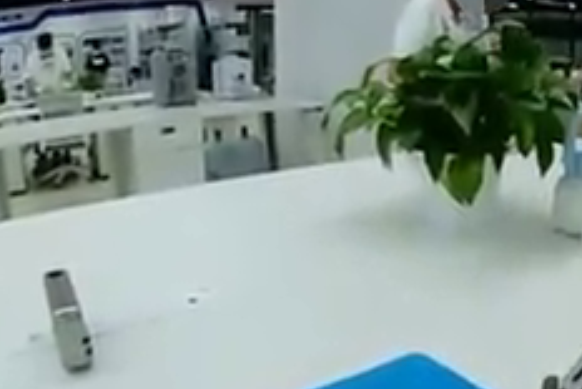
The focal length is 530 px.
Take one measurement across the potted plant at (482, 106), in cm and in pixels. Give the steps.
Actual size ≈ 30.6 cm
Opposite edges: (380, 153), (556, 74)
Apparent size = √((556 − 380)² + (153 − 74)²) = 193 px
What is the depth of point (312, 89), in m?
3.416
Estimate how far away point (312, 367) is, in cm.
47.7
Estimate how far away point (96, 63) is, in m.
4.878
